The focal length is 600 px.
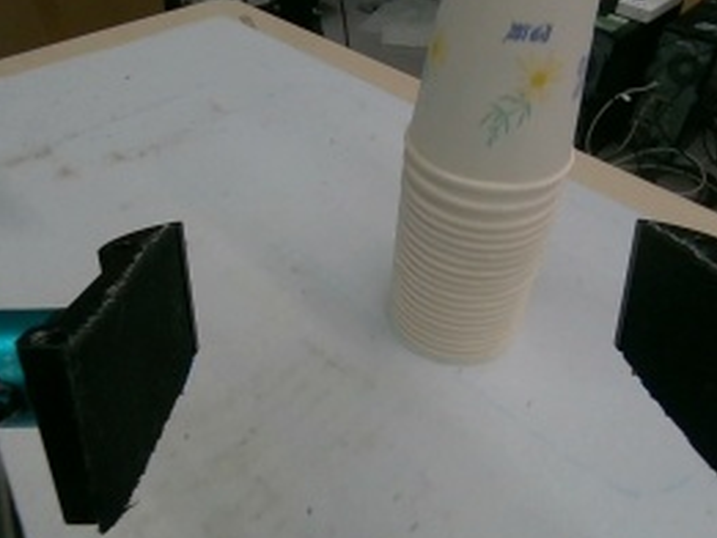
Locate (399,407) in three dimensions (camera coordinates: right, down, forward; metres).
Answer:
(0.020, 0.068, 0.290)

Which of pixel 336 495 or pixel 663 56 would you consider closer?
pixel 336 495

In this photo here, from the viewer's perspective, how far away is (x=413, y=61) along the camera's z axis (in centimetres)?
213.7

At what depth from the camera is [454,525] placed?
247mm

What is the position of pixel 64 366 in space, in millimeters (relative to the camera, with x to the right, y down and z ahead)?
(-34, 11, 69)

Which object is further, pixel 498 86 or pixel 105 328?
pixel 498 86

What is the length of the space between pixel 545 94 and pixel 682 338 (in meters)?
0.14

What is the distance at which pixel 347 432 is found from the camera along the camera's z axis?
0.914 ft

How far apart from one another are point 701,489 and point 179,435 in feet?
0.78

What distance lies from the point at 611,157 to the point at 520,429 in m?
1.53

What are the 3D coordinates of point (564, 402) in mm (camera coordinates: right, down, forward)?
(103, 67, 295)

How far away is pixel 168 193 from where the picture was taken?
414mm

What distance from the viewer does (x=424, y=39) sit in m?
2.28

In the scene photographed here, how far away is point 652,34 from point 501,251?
1528 millimetres

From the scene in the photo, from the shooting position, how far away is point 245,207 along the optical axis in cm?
40.4

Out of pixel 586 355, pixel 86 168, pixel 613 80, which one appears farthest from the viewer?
pixel 613 80

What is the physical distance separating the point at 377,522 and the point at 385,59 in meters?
2.08

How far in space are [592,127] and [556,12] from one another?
1498mm

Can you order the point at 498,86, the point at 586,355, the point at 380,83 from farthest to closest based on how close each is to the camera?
1. the point at 380,83
2. the point at 586,355
3. the point at 498,86

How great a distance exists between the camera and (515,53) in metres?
0.21

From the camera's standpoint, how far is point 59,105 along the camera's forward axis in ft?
1.63

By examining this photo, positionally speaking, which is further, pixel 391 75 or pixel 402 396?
pixel 391 75

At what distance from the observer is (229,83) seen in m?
0.53
